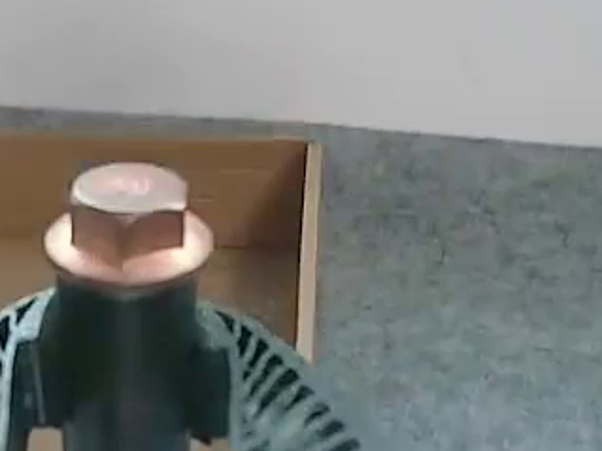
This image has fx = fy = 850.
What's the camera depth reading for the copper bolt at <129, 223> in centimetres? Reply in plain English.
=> The copper bolt at <129, 223> is at a depth of 9.9 centimetres.
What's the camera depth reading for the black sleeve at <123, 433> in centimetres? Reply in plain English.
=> The black sleeve at <123, 433> is at a depth of 11.3 centimetres.
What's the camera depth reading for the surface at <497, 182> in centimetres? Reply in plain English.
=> The surface at <497, 182> is at a depth of 43.5 centimetres.
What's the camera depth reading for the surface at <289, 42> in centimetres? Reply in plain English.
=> The surface at <289, 42> is at a depth of 43.4 centimetres.
